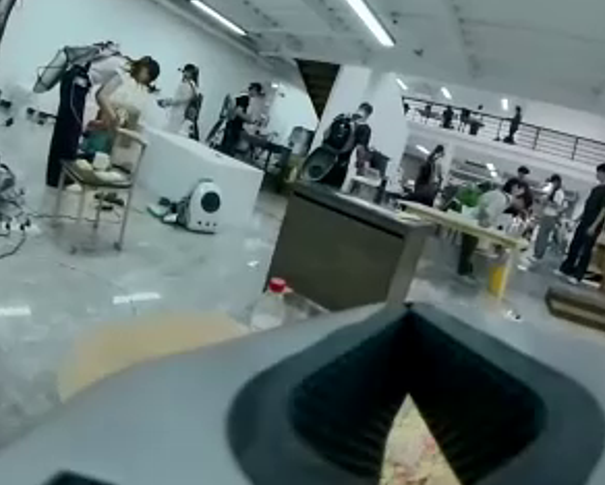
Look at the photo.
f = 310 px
| viewer distance to the dark block-shaped counter located at (338, 245) | 167 cm. |
| viewer distance to pixel (237, 284) | 198 cm. |
| viewer distance to pixel (382, 67) | 356 cm. |
| viewer distance to pixel (436, 295) | 246 cm. |
| viewer distance to pixel (349, 237) | 164 cm. |
